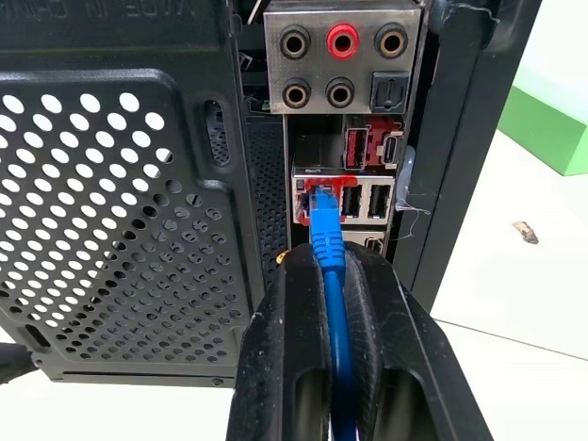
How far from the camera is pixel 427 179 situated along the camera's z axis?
0.359ft

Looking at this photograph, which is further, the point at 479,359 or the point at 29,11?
the point at 479,359

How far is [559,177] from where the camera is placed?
32.9cm

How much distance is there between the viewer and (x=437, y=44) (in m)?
0.089

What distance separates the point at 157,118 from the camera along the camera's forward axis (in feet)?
0.311

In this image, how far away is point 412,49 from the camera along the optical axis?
0.088 m

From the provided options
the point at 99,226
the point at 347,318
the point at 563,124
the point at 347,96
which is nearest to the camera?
the point at 347,318

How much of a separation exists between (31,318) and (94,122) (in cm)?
10.4

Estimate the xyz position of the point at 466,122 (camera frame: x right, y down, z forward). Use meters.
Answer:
(0.045, -0.026, 0.097)

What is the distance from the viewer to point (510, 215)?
28.7cm

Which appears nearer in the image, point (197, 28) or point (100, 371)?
point (197, 28)

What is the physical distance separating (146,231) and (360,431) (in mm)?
88

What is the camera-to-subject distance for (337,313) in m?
0.074

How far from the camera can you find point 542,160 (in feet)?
1.154

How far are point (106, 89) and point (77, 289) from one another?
3.35 inches

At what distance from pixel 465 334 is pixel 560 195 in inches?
7.10

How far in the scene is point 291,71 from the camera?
0.091 meters

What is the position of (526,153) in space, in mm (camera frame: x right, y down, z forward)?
(227, -66, 363)

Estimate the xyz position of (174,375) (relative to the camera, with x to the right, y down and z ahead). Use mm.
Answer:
(-58, 76, 179)

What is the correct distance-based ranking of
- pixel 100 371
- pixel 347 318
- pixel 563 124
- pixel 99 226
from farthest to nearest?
pixel 563 124
pixel 100 371
pixel 99 226
pixel 347 318

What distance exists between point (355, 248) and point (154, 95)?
0.062 meters

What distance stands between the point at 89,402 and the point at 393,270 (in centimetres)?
18.5

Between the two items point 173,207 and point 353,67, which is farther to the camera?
point 173,207
